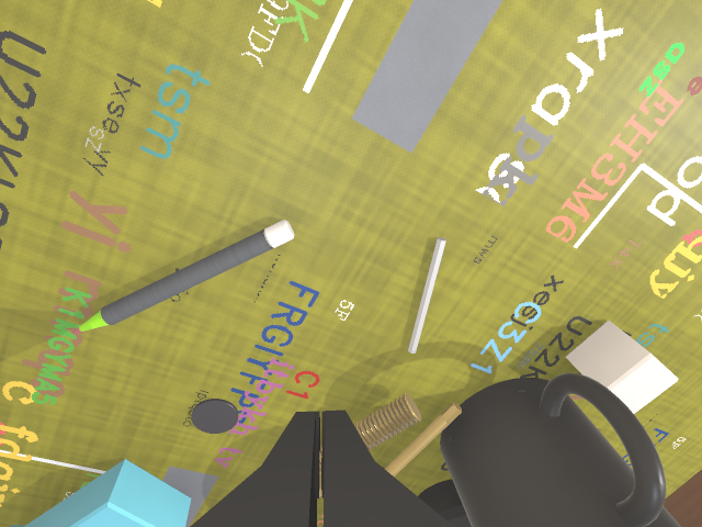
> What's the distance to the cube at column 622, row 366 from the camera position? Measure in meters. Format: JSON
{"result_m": 0.205}
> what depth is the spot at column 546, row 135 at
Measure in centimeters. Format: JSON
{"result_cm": 17.1}
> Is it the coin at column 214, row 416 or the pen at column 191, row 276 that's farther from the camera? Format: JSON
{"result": "coin"}
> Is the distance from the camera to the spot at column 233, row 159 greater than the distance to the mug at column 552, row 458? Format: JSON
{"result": false}
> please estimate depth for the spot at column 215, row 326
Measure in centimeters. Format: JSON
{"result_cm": 18.9}
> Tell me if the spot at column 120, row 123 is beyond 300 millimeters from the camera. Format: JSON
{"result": false}
